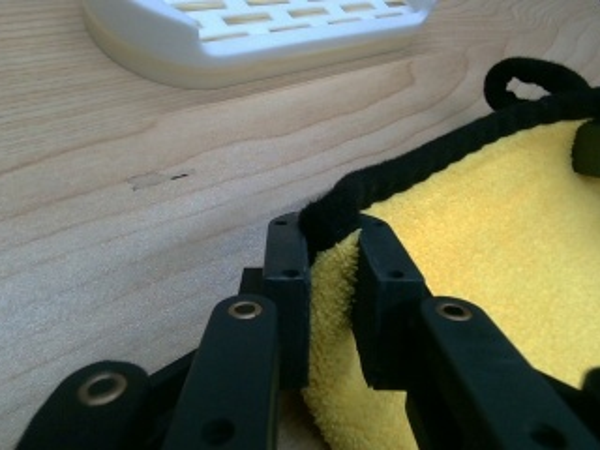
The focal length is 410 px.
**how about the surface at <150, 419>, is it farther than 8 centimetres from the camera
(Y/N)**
N

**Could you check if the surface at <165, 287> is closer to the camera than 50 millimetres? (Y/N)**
N

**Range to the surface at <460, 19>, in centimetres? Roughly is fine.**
Looks like 26 centimetres.

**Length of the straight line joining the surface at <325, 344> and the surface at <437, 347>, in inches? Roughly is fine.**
It comes to 1 inch.

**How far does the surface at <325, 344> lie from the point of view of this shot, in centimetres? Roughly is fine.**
Around 9 centimetres.

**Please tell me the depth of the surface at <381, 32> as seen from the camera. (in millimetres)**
About 188 millimetres from the camera.

